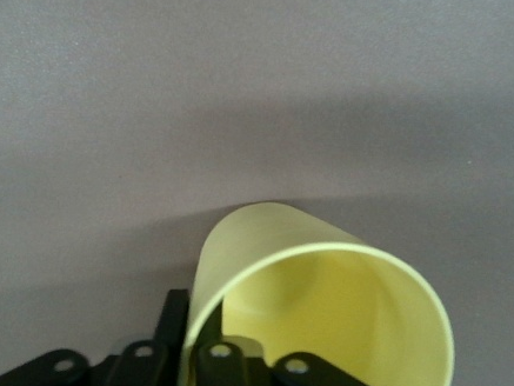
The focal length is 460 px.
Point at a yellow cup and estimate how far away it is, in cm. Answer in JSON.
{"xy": [301, 287], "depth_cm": 20.4}
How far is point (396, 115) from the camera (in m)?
0.198
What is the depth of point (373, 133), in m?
0.198
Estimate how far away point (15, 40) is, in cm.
18.3
